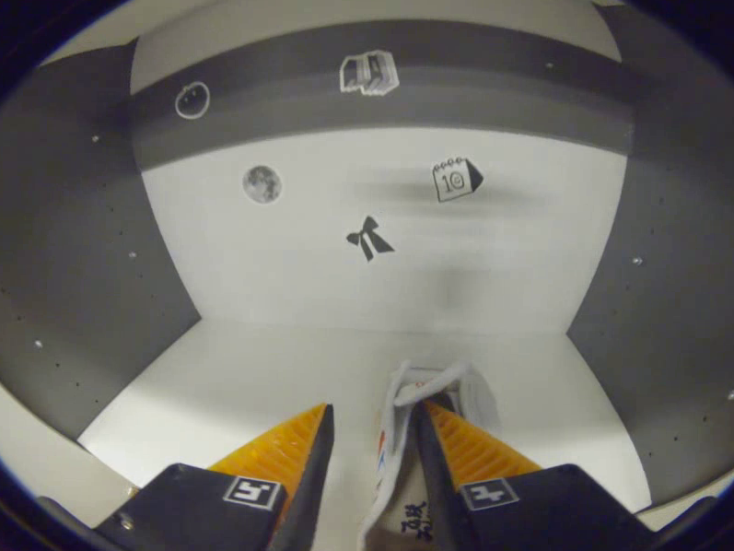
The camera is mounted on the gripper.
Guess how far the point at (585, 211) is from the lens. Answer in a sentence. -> The estimated depth of the point at (585, 211) from the camera is 8.3 in.
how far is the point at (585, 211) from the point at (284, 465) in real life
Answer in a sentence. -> From the point at (284, 465) to the point at (585, 211) it is 11.9 in.
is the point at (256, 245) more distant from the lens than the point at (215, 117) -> Yes.
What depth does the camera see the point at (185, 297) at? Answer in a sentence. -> The camera is separated from the point at (185, 297) by 13.5 in.
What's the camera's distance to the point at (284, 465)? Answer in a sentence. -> In camera coordinates, the point at (284, 465) has a depth of 3.3 in.
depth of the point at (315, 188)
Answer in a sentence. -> Seen from the camera, the point at (315, 188) lies at a depth of 9.6 in.
